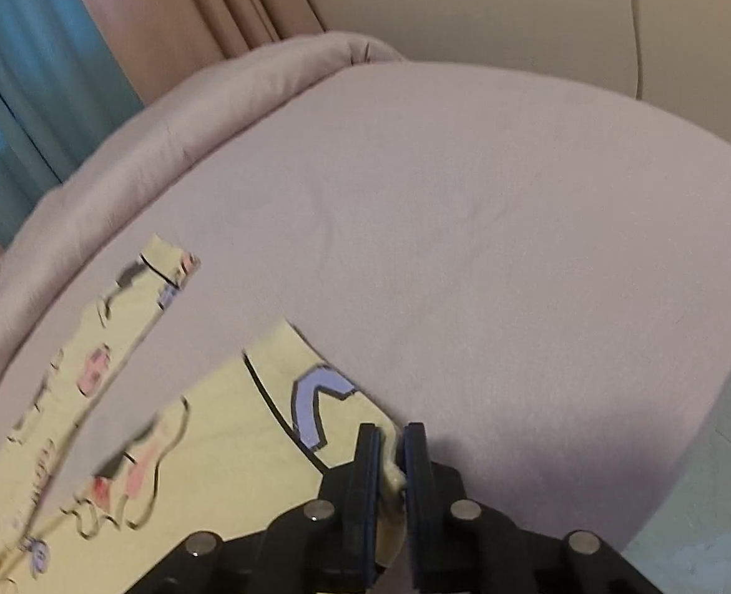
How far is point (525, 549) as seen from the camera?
58mm

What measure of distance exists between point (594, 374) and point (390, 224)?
0.496ft

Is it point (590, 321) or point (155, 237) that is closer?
point (590, 321)

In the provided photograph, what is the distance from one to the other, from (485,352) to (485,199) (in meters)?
0.11

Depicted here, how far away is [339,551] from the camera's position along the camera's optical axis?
67mm

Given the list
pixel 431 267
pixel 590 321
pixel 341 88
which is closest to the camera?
pixel 590 321

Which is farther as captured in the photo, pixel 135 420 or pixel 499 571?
pixel 135 420

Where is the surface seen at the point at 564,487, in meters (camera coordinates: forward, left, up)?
(0.108, -0.069, -0.065)

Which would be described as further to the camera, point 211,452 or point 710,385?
point 211,452

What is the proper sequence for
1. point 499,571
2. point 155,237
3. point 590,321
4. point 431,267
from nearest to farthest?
point 499,571 → point 590,321 → point 431,267 → point 155,237

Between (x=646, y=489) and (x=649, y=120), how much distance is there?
0.28 metres

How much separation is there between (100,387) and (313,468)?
0.23 metres

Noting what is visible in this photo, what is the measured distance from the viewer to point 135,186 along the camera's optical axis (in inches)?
20.55

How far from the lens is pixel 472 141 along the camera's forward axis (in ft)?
0.89

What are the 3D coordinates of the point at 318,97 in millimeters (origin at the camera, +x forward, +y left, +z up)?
(521, 74, 301)

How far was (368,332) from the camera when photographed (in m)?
0.19

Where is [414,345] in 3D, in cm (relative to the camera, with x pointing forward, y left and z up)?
(17.3, -2.2, -2.2)

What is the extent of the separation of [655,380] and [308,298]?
18.3 cm

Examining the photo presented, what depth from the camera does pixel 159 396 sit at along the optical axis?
0.725ft

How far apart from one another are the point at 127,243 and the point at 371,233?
40.9 centimetres

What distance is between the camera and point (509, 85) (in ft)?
1.08

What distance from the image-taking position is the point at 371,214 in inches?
9.99

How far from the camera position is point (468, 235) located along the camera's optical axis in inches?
8.14
